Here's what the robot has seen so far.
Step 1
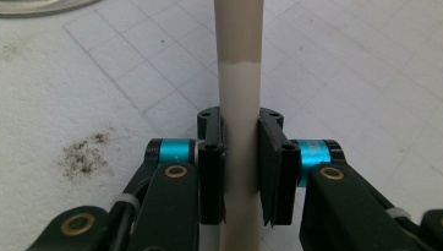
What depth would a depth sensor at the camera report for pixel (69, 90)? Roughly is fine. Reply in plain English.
12 cm or so.
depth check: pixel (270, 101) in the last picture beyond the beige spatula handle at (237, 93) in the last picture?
Yep
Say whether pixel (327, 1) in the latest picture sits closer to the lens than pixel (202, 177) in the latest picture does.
Nope
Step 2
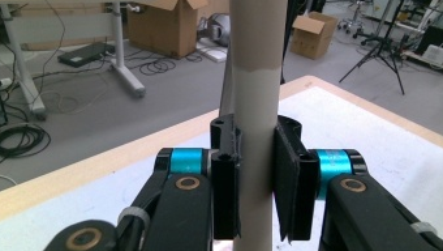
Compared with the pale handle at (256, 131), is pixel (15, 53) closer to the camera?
Nope
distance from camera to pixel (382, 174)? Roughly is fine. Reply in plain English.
52 cm or so.
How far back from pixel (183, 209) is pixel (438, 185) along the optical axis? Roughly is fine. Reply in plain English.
Pixel (438, 185) is 45 cm farther back.
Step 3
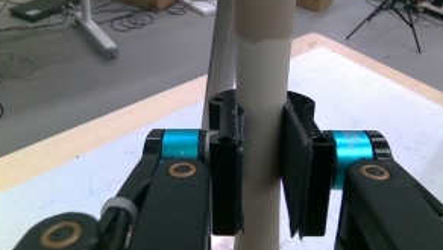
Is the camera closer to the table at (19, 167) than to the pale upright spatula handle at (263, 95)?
Nope
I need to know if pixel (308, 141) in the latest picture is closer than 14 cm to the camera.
Yep
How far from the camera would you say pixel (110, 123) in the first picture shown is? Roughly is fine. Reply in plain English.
11 cm from the camera.
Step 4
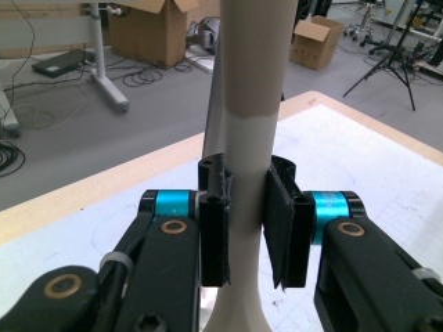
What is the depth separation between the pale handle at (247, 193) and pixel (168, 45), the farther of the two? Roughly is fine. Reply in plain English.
Approximately 215 cm.
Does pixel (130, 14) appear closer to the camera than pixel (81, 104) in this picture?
Nope
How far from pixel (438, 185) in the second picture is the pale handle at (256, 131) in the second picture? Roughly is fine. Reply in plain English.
Close to 58 cm.
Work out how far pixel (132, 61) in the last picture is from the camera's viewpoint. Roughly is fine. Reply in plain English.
About 238 cm.
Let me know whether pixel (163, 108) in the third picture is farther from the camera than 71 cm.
Nope
